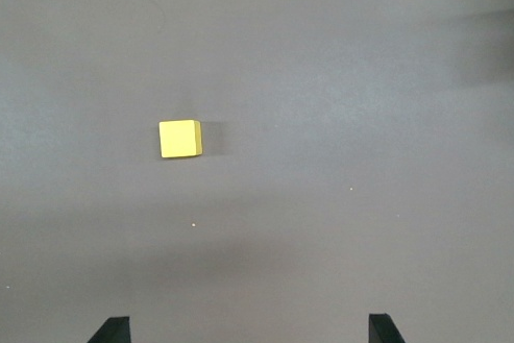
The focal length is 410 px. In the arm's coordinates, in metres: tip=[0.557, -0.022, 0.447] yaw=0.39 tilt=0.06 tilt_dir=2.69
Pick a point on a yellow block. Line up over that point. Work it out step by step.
Yellow block: at (180, 135)
Where the gripper would land: (279, 194)
Gap right in the image ≈ -0.134 m
Gap up in the image ≈ 0.090 m
Image right, in the arm's axes = (cos(yaw), sin(yaw)) = (cos(0.39), sin(0.39)) = (0.925, 0.380)
Image up, in the arm's axes = (-sin(yaw), cos(yaw)) = (-0.380, 0.925)
Move = gap right × image right + gap up × image up = -0.134 × (0.925, 0.380) + 0.090 × (-0.380, 0.925) = (-0.158, 0.032) m
Target = tip + move = (0.557, -0.022) + (-0.158, 0.032) = (0.399, 0.010) m
Length of the move = √((-0.158)² + 0.032²) = 0.161 m
Lined up before moving (within 0.02 m)? 0.161 ≥ 0.02, so no
